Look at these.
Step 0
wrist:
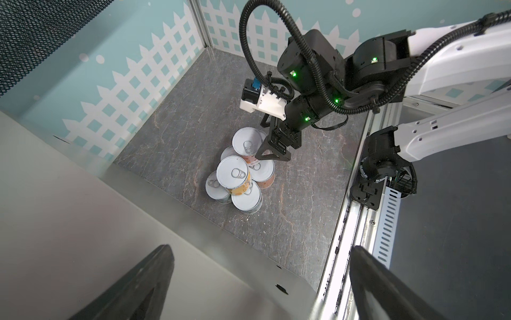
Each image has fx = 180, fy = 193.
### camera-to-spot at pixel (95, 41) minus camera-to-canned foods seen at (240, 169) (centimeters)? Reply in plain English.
Along the depth axis, the spot at pixel (95, 41) lies beyond the canned foods seen at (240, 169) by 7.3 cm.

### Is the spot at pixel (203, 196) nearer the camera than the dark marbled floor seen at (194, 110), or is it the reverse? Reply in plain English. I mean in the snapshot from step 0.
Weighing the spot at pixel (203, 196) against the dark marbled floor seen at (194, 110) for camera distance, the nearer is the spot at pixel (203, 196).

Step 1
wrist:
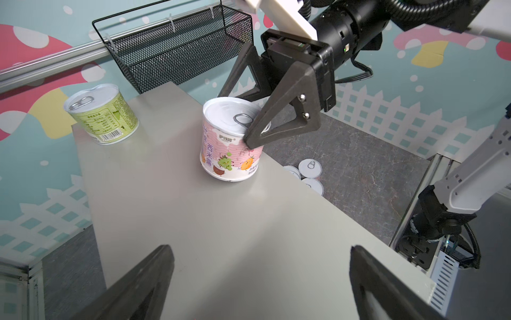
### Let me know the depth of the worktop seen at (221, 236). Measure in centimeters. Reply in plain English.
The picture puts the worktop seen at (221, 236) at a depth of 18.5 cm.

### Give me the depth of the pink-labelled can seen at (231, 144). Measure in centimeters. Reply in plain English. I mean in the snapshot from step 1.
The pink-labelled can seen at (231, 144) lies at roughly 17.6 cm from the camera.

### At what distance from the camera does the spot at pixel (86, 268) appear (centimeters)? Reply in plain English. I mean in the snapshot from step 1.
Along the camera's viewing axis, the spot at pixel (86, 268) is 51.3 cm out.

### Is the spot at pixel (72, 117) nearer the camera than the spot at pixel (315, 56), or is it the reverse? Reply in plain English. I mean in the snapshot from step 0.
Checking the spot at pixel (72, 117) against the spot at pixel (315, 56), the one with less depth is the spot at pixel (315, 56).

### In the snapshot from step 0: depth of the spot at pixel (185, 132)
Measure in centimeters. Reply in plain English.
The range from the camera to the spot at pixel (185, 132) is 61.7 cm.

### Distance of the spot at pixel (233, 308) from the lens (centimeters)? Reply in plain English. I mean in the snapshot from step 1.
The camera sees the spot at pixel (233, 308) at a depth of 14.6 cm.

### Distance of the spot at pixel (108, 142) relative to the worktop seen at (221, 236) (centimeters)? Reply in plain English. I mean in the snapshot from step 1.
The distance separating the worktop seen at (221, 236) and the spot at pixel (108, 142) is roughly 25.6 cm.

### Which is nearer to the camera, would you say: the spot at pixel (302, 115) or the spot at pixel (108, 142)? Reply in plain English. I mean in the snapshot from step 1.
Depth-wise, of the spot at pixel (302, 115) and the spot at pixel (108, 142), the nearer is the spot at pixel (302, 115).

